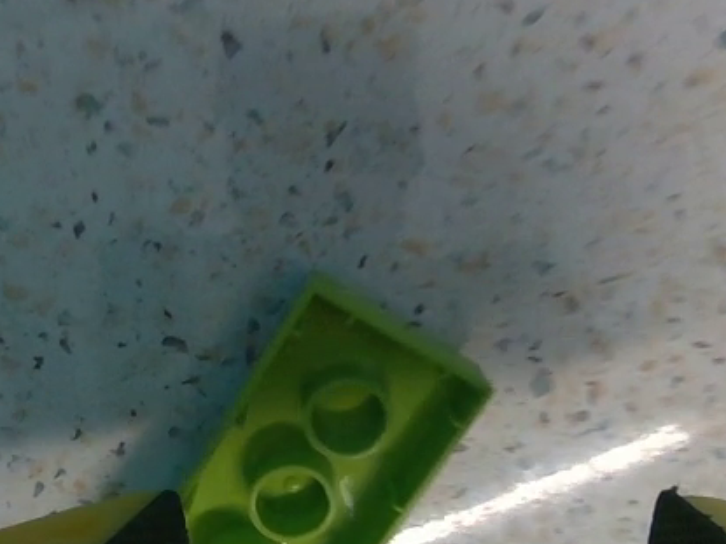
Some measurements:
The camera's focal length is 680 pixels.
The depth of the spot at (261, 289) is 10.8 cm.
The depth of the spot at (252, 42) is 10.0 cm.
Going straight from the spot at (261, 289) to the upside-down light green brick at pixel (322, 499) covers 3.4 cm.
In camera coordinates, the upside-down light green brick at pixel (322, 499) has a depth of 10.6 cm.
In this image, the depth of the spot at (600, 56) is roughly 10.2 cm.
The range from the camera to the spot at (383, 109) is 10.3 cm.
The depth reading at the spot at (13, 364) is 10.9 cm.
